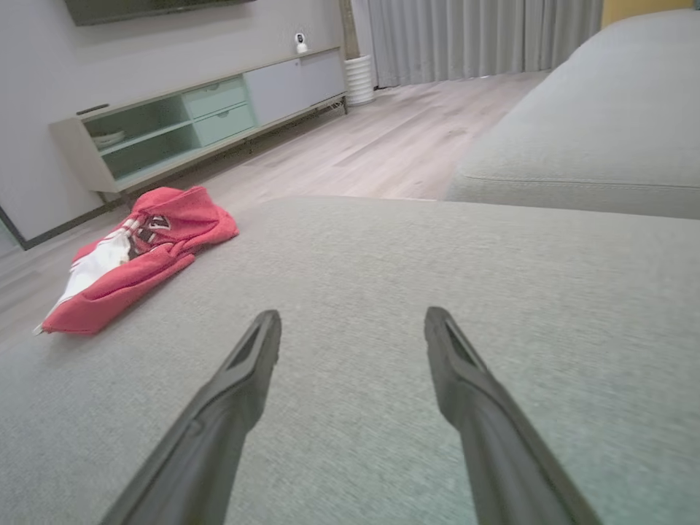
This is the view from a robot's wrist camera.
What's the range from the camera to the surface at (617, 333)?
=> 17.3 cm
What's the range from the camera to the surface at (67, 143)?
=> 179.8 cm
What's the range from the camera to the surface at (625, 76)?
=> 70.4 cm
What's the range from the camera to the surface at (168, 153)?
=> 207.4 cm
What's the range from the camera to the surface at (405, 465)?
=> 14.2 cm
